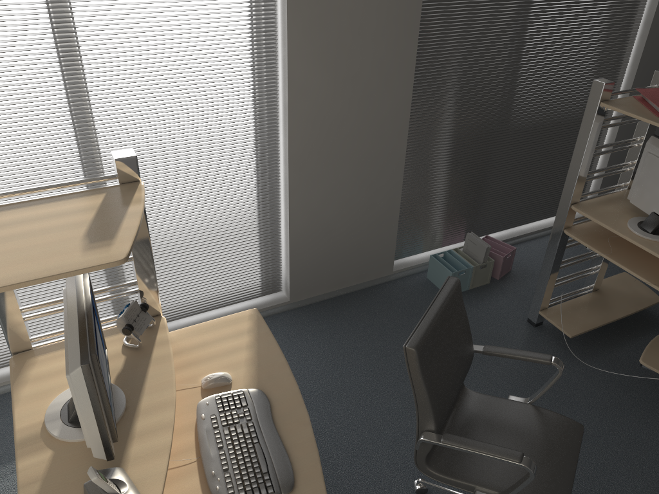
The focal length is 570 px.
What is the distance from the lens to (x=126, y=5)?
261 cm

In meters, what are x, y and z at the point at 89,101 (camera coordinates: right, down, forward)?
(-1.11, -0.67, 2.64)

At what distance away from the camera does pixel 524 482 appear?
1.88 meters

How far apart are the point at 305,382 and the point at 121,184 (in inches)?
66.4

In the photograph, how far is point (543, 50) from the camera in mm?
3769

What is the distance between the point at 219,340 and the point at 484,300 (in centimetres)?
213

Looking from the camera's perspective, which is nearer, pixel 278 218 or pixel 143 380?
pixel 143 380

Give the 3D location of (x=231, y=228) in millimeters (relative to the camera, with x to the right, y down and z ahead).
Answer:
(-571, -111, 3322)

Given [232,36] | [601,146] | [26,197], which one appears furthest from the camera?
[601,146]

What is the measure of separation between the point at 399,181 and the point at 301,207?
0.69 meters

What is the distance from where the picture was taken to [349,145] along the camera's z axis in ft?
11.0

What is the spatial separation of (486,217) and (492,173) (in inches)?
14.7

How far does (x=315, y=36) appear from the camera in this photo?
114 inches

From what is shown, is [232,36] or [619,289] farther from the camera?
[619,289]

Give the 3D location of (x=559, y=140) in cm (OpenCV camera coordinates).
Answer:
(173, -80, 429)

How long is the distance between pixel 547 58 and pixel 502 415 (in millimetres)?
2563

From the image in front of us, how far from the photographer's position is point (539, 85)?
12.8 ft

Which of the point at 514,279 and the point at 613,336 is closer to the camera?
the point at 613,336

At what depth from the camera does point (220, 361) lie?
2.27m

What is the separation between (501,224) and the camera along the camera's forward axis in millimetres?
4456

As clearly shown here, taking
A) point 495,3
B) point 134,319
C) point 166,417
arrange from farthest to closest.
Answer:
1. point 495,3
2. point 134,319
3. point 166,417

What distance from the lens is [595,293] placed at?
3746mm

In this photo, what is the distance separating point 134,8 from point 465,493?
104 inches
